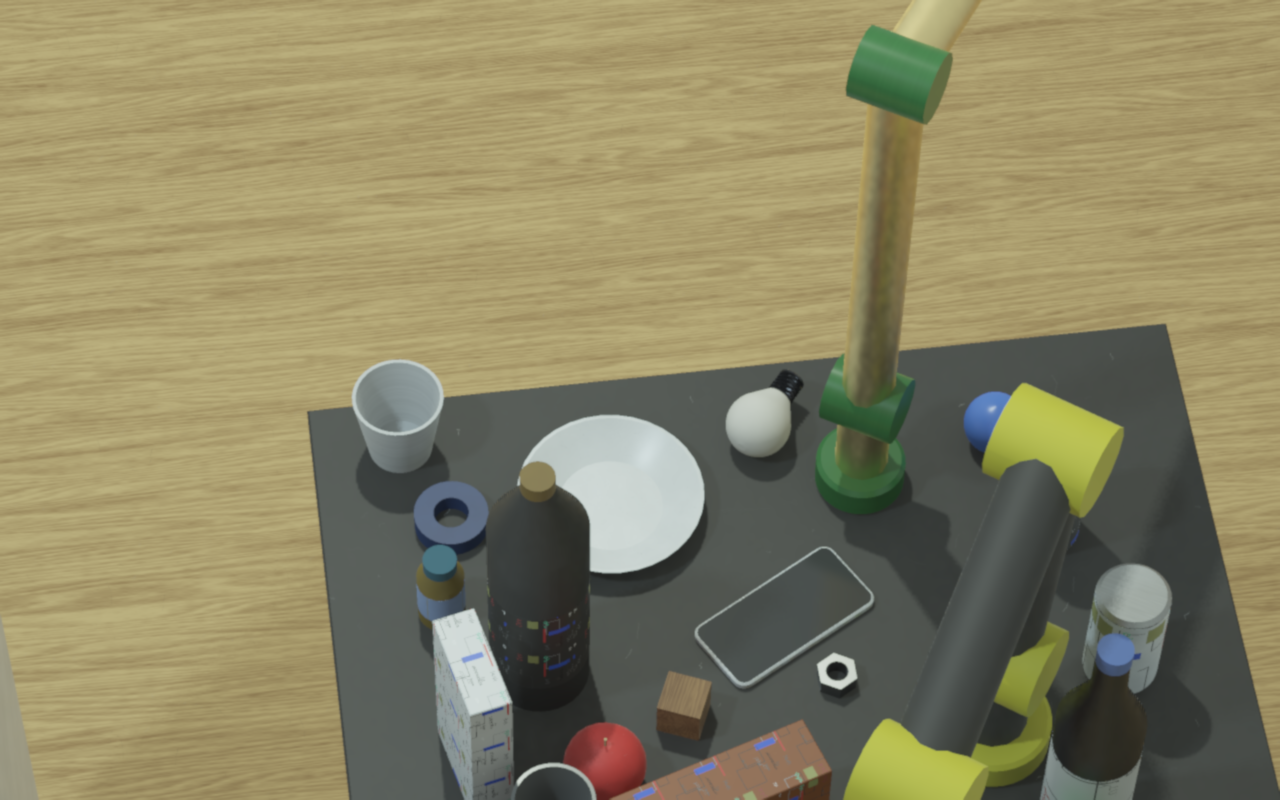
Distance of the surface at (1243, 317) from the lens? approximately 5.05 metres
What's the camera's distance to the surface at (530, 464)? approximately 3.63 metres
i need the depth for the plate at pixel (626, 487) approximately 3.98 metres
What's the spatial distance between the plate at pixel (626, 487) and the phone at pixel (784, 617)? approximately 0.20 metres
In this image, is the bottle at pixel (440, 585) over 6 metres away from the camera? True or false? false
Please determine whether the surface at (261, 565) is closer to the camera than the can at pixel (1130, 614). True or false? false
